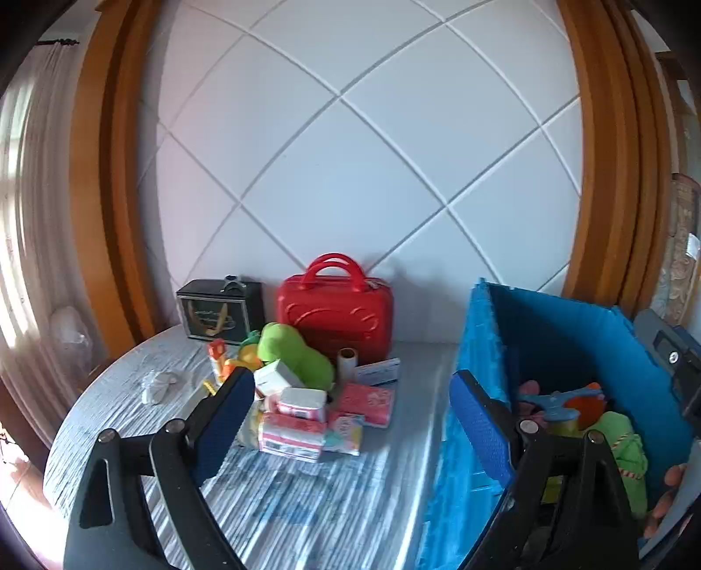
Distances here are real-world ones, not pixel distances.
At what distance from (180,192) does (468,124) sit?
914mm

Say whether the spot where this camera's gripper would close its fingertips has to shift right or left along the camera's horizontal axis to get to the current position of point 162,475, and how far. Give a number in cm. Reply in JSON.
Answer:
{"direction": "left", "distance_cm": 5.0}

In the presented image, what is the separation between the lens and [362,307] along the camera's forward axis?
63.3 centimetres

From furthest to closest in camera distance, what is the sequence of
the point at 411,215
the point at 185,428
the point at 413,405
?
the point at 411,215
the point at 413,405
the point at 185,428

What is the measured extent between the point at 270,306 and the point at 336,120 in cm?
61.0

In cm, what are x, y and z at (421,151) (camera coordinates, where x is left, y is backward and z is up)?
(-19.2, -62.2, 38.4)

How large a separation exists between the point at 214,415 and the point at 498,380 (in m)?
0.283

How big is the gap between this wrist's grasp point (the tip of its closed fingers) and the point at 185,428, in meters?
0.082

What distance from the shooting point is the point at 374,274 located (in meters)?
0.782

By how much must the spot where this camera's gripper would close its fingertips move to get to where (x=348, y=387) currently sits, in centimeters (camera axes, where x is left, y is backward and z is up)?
(0.1, -47.3, -17.6)

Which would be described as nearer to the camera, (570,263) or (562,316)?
(562,316)

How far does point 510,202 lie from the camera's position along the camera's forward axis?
2.096 ft

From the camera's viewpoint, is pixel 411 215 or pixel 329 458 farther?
pixel 411 215

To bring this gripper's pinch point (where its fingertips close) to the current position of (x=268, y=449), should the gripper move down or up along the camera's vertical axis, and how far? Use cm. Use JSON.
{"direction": "down", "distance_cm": 25.7}

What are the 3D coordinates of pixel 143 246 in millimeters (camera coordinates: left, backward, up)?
(763, -773, 189)

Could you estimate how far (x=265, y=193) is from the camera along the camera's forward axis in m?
0.713

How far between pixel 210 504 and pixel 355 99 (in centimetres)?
98.4

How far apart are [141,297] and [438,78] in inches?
47.59

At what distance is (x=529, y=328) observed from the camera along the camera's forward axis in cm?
52.9

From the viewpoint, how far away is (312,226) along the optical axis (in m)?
0.743

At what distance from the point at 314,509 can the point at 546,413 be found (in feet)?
1.376

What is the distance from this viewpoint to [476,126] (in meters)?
0.566

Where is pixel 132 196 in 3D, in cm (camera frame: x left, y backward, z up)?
(76.1, -66.5, 35.4)

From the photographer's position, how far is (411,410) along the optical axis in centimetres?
59.1

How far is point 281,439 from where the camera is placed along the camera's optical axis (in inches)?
16.76

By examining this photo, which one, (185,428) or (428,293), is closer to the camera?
(185,428)

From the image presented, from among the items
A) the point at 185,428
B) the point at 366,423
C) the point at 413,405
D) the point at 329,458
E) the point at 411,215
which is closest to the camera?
the point at 185,428
